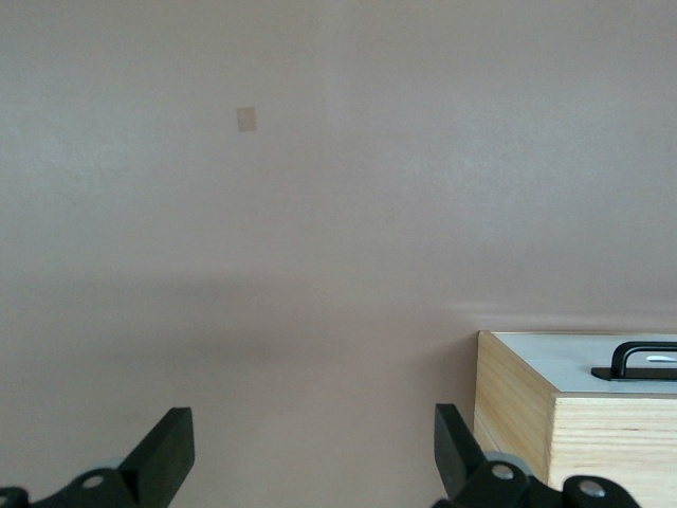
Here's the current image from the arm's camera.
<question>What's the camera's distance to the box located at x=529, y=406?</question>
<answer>40 centimeters.</answer>
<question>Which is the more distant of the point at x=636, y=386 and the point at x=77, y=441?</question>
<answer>The point at x=77, y=441.</answer>
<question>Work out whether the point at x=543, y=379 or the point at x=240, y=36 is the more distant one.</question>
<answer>The point at x=240, y=36.</answer>
